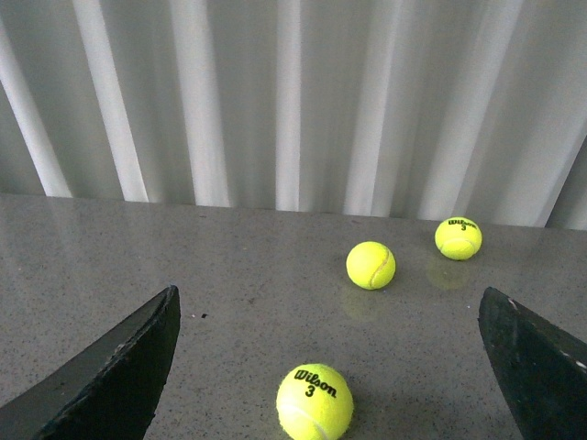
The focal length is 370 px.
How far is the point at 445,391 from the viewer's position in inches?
14.72

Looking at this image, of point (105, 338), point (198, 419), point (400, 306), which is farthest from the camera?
point (400, 306)

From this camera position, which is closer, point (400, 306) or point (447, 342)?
point (447, 342)

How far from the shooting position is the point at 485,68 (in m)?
0.547

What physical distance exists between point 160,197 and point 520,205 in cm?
67.8

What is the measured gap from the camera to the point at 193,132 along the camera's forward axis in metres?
0.627

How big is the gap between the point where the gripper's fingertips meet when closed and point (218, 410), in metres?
0.305

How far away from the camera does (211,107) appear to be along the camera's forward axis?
1.959 feet

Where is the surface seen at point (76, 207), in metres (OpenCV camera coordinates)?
(-0.412, -0.034, 0.691)

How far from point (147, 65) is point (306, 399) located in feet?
1.793

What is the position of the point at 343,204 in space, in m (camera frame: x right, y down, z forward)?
(0.096, -0.039, 0.699)

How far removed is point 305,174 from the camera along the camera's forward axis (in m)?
0.658

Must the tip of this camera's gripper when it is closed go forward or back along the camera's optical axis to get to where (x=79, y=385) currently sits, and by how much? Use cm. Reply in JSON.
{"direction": "back", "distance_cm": 3.8}

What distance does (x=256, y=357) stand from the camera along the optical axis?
40.5cm

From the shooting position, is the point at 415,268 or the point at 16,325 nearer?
the point at 16,325

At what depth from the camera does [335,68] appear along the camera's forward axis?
565 millimetres

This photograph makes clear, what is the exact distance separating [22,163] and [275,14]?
0.552 metres

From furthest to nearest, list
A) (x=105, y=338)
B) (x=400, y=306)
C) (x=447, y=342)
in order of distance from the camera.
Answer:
(x=400, y=306), (x=447, y=342), (x=105, y=338)

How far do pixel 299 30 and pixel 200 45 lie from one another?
0.491 ft

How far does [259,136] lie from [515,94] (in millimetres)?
417

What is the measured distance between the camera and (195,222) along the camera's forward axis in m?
0.656

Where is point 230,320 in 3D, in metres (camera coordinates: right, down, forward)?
(-0.077, 0.117, 0.451)

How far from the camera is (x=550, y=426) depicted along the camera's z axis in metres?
0.076

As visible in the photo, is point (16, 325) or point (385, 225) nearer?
point (16, 325)

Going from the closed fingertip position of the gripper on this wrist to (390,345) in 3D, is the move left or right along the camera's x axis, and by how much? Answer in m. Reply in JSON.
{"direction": "right", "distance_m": 0.104}

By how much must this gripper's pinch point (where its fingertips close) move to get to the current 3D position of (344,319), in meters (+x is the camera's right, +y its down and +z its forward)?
(0.055, 0.096, 0.357)
